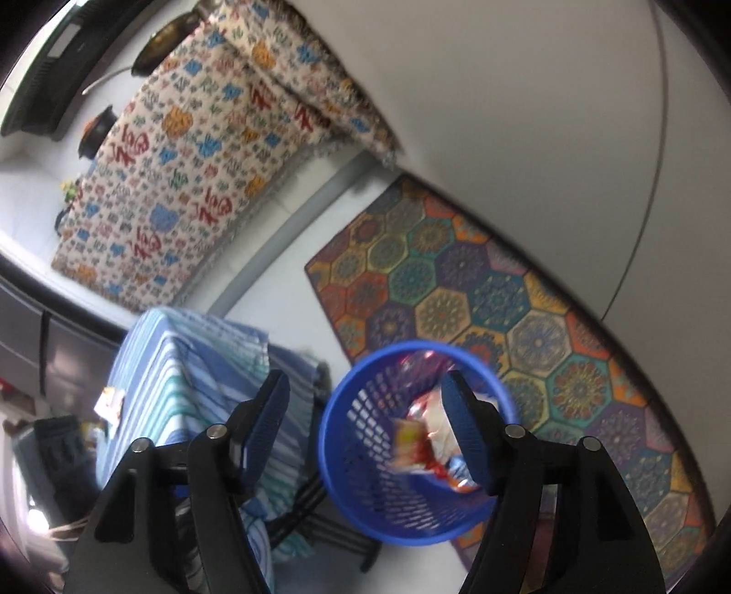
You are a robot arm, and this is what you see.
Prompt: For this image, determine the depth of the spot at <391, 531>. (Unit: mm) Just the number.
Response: 249

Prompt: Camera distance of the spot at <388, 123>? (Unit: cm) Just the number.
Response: 52.3

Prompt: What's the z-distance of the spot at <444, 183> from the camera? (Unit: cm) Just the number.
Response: 57.1

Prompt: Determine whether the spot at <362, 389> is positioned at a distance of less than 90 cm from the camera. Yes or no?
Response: yes

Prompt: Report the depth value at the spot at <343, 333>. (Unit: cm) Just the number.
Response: 73.5

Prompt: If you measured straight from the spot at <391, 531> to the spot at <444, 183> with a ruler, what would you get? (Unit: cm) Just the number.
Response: 64.1

